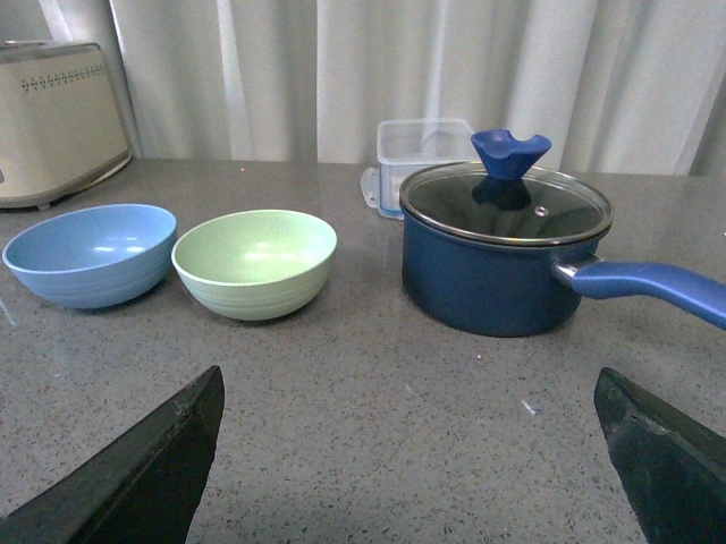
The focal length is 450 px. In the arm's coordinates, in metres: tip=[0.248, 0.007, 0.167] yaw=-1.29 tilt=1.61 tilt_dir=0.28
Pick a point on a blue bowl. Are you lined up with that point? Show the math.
Blue bowl: pixel (92, 257)
Going straight down, the gripper lands: below the picture
Error right in the picture ≈ -0.273 m
Error up in the picture ≈ 0.314 m
Picture right, in the arm's axes = (cos(yaw), sin(yaw)) = (cos(-1.29), sin(-1.29)) = (0.277, -0.961)
Picture up, in the arm's axes = (-sin(yaw), cos(yaw)) = (0.961, 0.277)
Move = error right * picture right + error up * picture up = -0.273 * (0.277, -0.961) + 0.314 * (0.961, 0.277) = (0.226, 0.349) m
Goal = tip + move = (0.248, 0.007) + (0.226, 0.349) = (0.474, 0.356) m
Length of the move = sqrt(0.226^2 + 0.349^2) = 0.416 m
Lined up (within 0.02 m)? 0.416 >= 0.02, so no
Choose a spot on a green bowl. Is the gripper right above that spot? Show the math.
Green bowl: pixel (255, 265)
Going straight down, the gripper lands: below the picture
Error right in the picture ≈ -0.112 m
Error up in the picture ≈ 0.303 m
Picture right, in the arm's axes = (cos(yaw), sin(yaw)) = (cos(-1.29), sin(-1.29)) = (0.277, -0.961)
Picture up, in the arm's axes = (-sin(yaw), cos(yaw)) = (0.961, 0.277)
Move = error right * picture right + error up * picture up = -0.112 * (0.277, -0.961) + 0.303 * (0.961, 0.277) = (0.260, 0.192) m
Goal = tip + move = (0.248, 0.007) + (0.260, 0.192) = (0.508, 0.199) m
Length of the move = sqrt(0.260^2 + 0.192^2) = 0.323 m
Lined up (within 0.02 m)? 0.323 >= 0.02, so no
